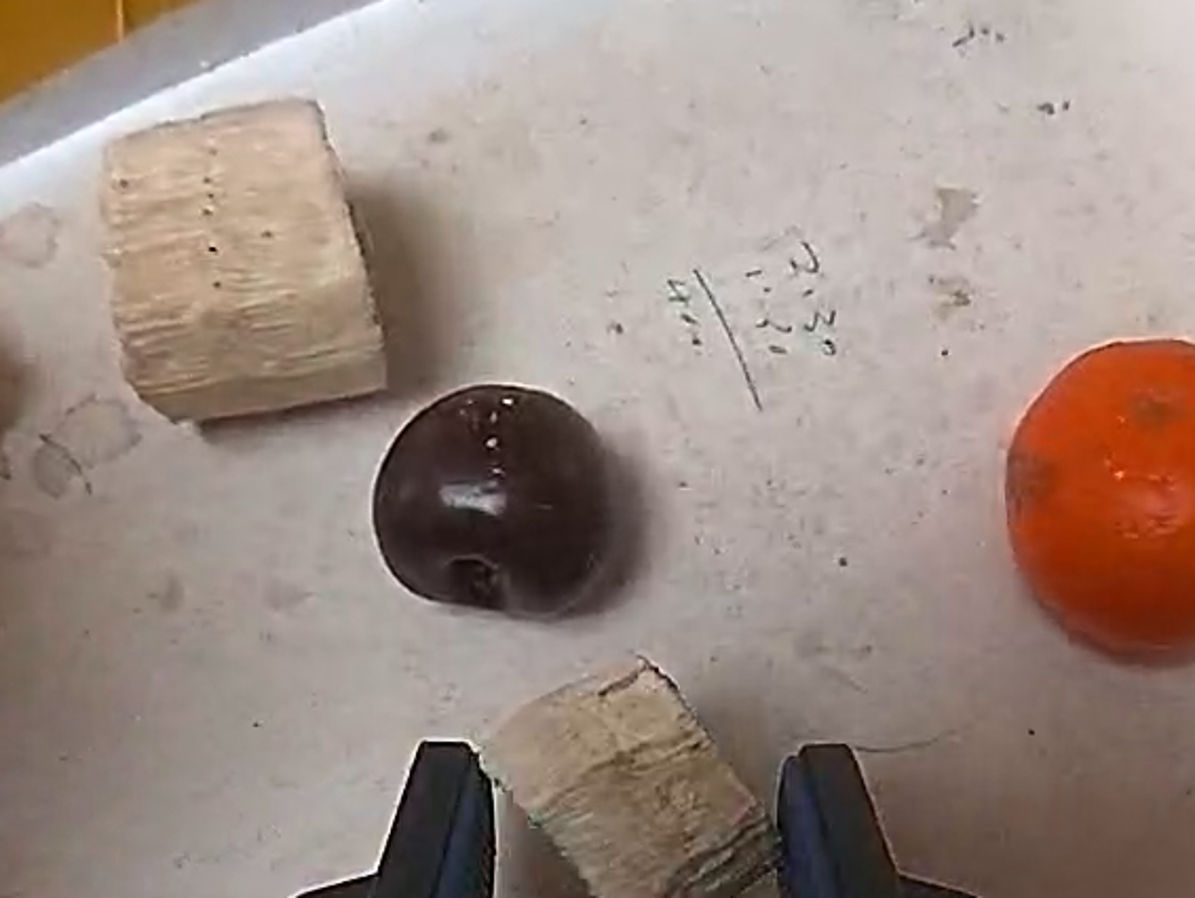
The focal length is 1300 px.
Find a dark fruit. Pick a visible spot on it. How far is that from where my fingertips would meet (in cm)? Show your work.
Where the fingertips would meet: at (629, 804), depth ≈ 12.9 cm
Dark fruit: at (495, 499), depth ≈ 13.7 cm
Forward = object depth - fingertip depth = 13.7 - 12.9 = 0.8 cm
Right of the fingertips ≈ -1.4 cm
Down from the fingertips ≈ -3.1 cm
Straight-line distance = sqrt(forward^2 + right^2 + down^2) = sqrt(0.8^2 + (-1.4)^2 + (-3.1)^2) = 3.5 cm
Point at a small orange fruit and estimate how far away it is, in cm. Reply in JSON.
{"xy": [1151, 472], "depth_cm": 12.8}
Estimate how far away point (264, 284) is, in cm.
13.9
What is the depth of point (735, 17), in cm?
19.0
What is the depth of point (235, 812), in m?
0.141
